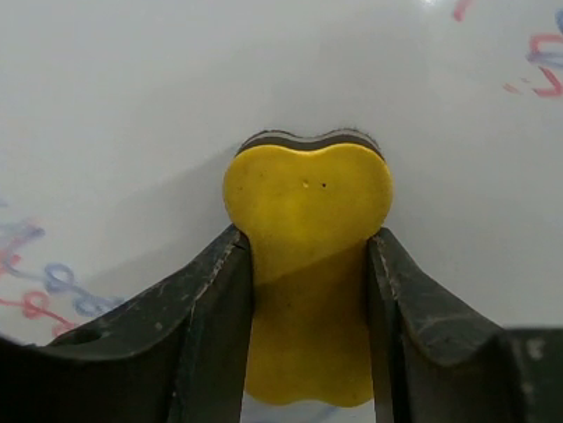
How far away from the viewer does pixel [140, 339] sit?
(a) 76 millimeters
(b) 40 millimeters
a

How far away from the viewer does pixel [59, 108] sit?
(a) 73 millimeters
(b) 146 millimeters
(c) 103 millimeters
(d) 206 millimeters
b

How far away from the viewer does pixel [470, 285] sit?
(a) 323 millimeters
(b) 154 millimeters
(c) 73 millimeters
b

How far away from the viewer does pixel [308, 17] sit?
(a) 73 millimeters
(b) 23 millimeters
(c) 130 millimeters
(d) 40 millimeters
c

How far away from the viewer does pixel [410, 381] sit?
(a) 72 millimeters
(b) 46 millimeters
a

